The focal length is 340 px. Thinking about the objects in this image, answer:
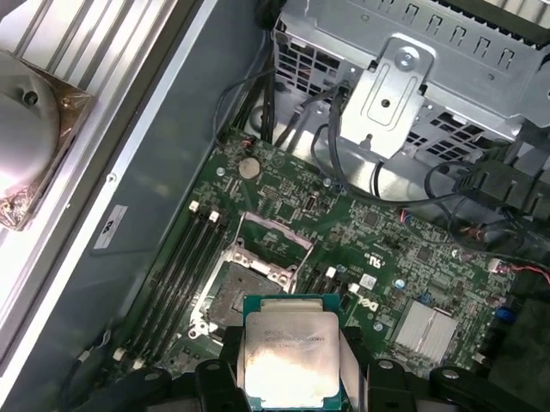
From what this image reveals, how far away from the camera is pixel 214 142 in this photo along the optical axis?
1.054ft

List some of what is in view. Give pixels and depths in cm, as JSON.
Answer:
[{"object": "cpu cover", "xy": [295, 239], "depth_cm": 31.7}]

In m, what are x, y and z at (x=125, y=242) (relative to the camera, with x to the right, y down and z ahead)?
(-0.105, 0.023, 0.243)

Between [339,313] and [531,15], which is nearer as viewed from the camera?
[339,313]

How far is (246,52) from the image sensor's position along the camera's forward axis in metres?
0.292

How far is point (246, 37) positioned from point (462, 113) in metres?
0.177

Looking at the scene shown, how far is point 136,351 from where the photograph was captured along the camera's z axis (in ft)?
1.003

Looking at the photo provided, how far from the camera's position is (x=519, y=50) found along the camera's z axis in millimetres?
243

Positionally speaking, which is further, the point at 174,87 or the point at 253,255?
the point at 253,255

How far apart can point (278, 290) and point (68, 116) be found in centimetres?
27.4

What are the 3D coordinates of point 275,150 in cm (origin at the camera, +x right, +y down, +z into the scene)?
(0.2, -5.6, 32.4)

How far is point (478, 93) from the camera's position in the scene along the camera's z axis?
0.795ft

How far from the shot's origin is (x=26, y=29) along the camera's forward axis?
1.188ft

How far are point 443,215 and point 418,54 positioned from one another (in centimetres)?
15.7

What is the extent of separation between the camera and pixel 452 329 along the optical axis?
302 mm

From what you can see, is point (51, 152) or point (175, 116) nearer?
point (175, 116)

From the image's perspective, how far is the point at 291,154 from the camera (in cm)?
32.4

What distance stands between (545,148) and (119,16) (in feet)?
1.354
